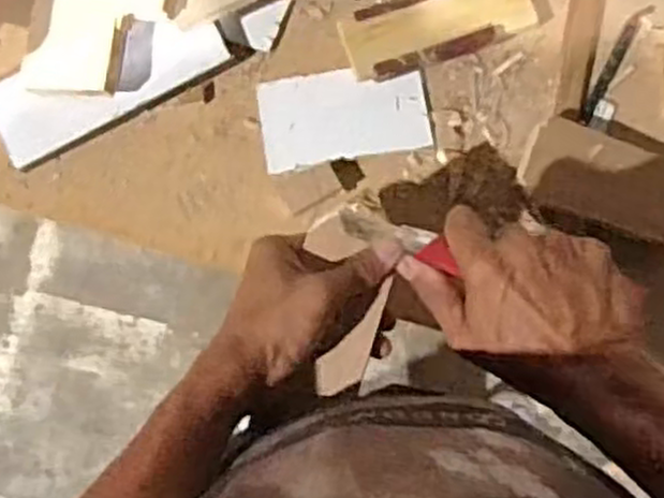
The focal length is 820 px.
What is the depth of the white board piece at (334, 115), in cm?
62.9
